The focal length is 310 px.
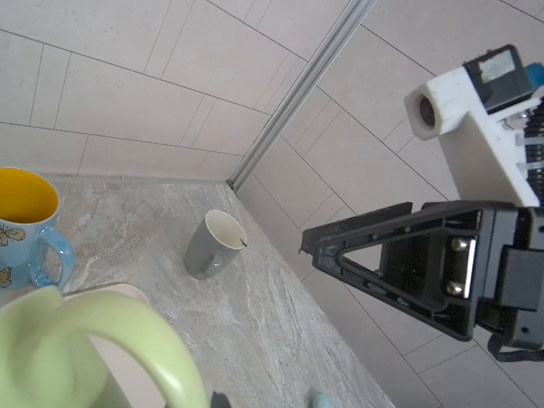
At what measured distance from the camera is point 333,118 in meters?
0.789

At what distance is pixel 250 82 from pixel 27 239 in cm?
55.0

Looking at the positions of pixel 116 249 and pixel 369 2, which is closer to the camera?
pixel 116 249

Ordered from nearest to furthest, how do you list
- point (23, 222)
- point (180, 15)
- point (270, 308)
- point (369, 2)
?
point (23, 222), point (180, 15), point (270, 308), point (369, 2)

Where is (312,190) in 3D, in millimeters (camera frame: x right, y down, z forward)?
(88, -27, 811)

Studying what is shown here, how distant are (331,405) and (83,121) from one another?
60.5cm

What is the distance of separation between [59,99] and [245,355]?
0.479 metres

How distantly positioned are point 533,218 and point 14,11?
1.658 ft

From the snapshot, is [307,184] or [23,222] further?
[307,184]

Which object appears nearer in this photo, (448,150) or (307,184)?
(448,150)

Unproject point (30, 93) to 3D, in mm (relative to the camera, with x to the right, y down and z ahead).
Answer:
(-348, -154, 388)

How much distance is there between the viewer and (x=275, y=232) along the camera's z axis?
2.821ft

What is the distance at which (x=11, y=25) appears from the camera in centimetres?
32.9

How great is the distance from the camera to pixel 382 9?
0.743 meters

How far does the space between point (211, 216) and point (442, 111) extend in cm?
36.1

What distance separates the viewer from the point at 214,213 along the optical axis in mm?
515

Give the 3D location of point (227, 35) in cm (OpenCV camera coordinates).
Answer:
(-8.6, -28.2, 57.4)

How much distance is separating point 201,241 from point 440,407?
22.30 inches

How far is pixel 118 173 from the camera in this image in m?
0.601

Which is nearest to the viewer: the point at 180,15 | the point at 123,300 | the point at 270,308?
the point at 123,300

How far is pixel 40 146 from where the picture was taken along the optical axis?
444mm

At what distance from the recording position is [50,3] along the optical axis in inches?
13.68

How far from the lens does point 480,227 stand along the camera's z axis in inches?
7.25
